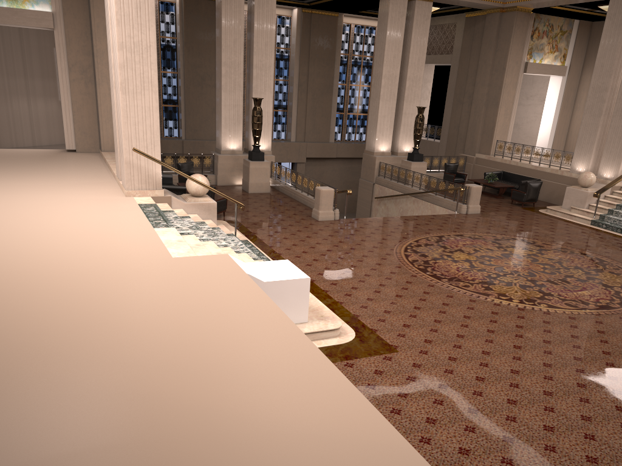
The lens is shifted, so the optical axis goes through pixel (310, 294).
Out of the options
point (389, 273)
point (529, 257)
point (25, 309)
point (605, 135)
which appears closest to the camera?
point (25, 309)

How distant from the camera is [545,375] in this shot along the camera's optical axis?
22.3ft

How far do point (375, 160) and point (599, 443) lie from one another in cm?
1553

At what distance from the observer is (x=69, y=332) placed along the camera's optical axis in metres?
4.97

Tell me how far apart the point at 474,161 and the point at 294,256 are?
1350 cm

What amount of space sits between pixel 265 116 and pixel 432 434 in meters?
14.4

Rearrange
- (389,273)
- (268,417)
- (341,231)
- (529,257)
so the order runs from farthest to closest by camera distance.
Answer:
(341,231)
(529,257)
(389,273)
(268,417)

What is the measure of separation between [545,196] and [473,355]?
13.4m

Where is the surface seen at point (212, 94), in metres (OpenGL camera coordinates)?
(-4.23, 8.62, -23.10)

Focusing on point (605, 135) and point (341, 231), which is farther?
point (605, 135)

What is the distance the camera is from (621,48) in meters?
15.8

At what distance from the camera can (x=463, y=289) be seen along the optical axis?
31.6 ft

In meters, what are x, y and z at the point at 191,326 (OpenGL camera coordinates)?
(-1.18, -0.31, -5.26)

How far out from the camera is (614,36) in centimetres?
1586

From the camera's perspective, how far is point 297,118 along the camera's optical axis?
2506 cm

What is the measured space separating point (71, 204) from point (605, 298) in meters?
9.79

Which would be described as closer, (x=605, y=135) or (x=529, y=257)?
(x=529, y=257)

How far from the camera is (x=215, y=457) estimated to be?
3.46 metres

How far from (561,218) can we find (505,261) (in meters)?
5.79

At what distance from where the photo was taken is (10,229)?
26.2ft

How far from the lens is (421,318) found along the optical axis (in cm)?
825

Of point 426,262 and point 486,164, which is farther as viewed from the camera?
point 486,164

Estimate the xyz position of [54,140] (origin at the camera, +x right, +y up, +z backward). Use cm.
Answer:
(-1048, 629, -2185)
